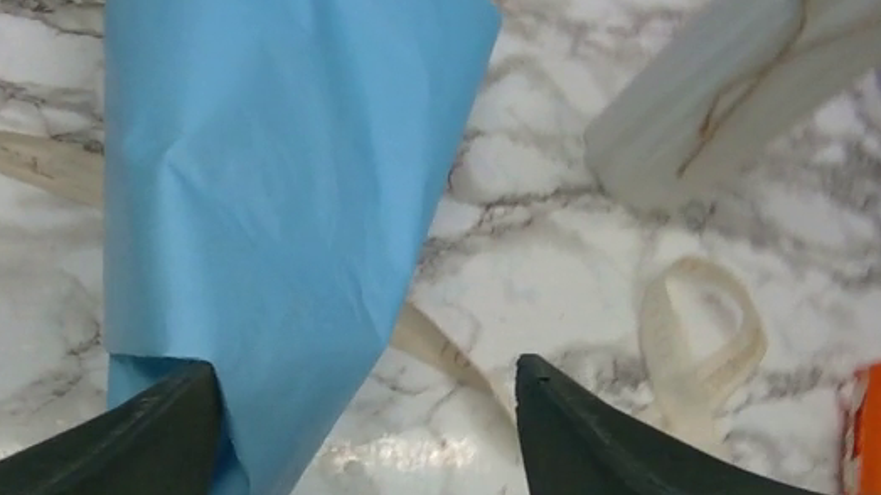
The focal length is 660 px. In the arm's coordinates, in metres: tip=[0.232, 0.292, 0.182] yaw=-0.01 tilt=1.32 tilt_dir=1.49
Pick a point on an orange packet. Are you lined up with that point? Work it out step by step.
Orange packet: at (880, 426)
Where the gripper would land if it went straight down: (274, 485)
Gap right in the picture ≈ 0.363 m
Gap up in the picture ≈ 0.046 m
Picture right, in the arm's axes = (cos(yaw), sin(yaw)) = (cos(-0.01), sin(-0.01)) = (1.000, -0.010)
Picture up, in the arm's axes = (-sin(yaw), cos(yaw)) = (0.010, 1.000)
Move = gap right × picture right + gap up × picture up = 0.363 × (1.000, -0.010) + 0.046 × (0.010, 1.000) = (0.363, 0.042) m
Target = tip + move = (0.232, 0.292) + (0.363, 0.042) = (0.595, 0.334) m
Distance to move = √(0.363² + 0.042²) = 0.365 m
Lined up (within 0.02 m)? 0.365 ≥ 0.02, so no
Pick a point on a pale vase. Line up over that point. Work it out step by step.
Pale vase: at (768, 47)
Where the gripper would land if it went straight down: (274, 485)
Gap right in the picture ≈ 0.197 m
Gap up in the picture ≈ 0.182 m
Picture right, in the arm's axes = (cos(yaw), sin(yaw)) = (cos(-0.01), sin(-0.01)) = (1.000, -0.010)
Picture up, in the arm's axes = (-sin(yaw), cos(yaw)) = (0.010, 1.000)
Move = gap right × picture right + gap up × picture up = 0.197 × (1.000, -0.010) + 0.182 × (0.010, 1.000) = (0.199, 0.180) m
Target = tip + move = (0.232, 0.292) + (0.199, 0.180) = (0.431, 0.472) m
Distance to move = √(0.199² + 0.180²) = 0.268 m
Lined up already (within 0.02 m)? 0.268 ≥ 0.02, so no
